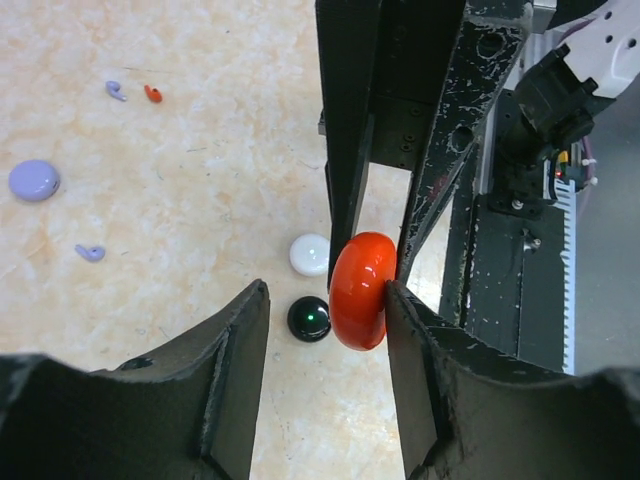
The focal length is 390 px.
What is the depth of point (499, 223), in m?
0.489
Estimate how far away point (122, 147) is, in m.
0.482
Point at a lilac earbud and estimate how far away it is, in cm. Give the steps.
Position in the image: (94, 254)
Edges: (78, 253), (104, 254)
Size in the image = √((104 − 78)² + (254 − 253)²) = 26 px
Real size ≈ 2.9 cm
Distance = focal length × real size ÷ size in the image = 390 × 2.9 ÷ 26 = 43.5 cm
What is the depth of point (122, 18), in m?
0.555
